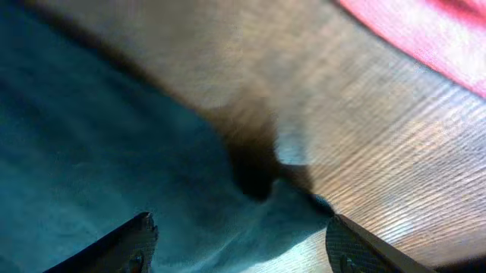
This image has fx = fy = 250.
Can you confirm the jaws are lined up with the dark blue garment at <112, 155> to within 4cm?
no
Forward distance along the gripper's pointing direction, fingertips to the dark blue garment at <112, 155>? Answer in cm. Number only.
2.3
